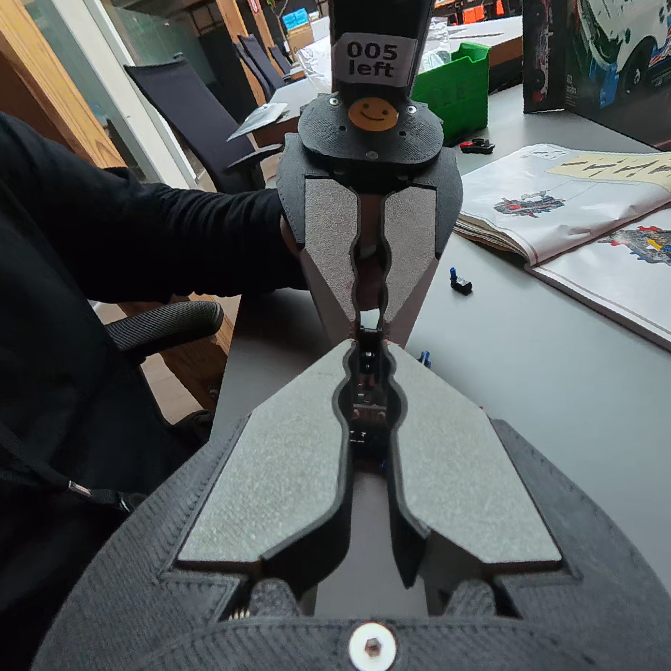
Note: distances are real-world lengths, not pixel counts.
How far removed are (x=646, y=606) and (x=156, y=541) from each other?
3.10 inches

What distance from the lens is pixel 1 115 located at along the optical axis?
0.37 m

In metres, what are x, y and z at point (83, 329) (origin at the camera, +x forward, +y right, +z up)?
(0.348, -0.204, -0.001)

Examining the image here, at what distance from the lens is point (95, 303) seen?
8.785 ft

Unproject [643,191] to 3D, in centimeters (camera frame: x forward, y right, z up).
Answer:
(32.5, 26.5, 12.0)

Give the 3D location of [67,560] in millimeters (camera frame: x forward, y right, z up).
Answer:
(244, -164, -143)

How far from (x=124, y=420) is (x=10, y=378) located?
8.4 cm

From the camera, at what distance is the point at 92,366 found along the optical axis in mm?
339

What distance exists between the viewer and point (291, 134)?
0.706 feet

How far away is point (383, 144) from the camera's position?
0.673 ft

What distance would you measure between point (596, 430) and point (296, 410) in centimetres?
17.7

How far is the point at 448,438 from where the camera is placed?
8.5cm

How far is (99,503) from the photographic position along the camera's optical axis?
269 millimetres

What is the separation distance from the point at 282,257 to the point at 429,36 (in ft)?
2.18

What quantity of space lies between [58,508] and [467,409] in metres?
0.29

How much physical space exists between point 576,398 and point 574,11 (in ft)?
1.96

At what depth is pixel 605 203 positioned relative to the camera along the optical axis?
340mm

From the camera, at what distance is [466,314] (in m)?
0.30
